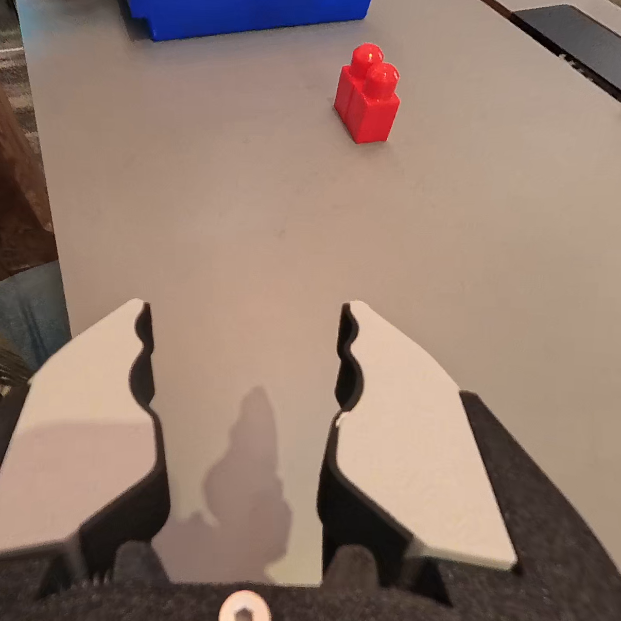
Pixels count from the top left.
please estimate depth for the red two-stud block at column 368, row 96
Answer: 0.384 m
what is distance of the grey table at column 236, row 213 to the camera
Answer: 0.334 m
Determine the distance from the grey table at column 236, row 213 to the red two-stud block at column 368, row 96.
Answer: 0.160 m
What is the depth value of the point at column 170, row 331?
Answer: 0.265 m
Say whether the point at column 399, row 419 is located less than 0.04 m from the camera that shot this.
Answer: no
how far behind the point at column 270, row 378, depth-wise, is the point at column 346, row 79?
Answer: 0.143 m
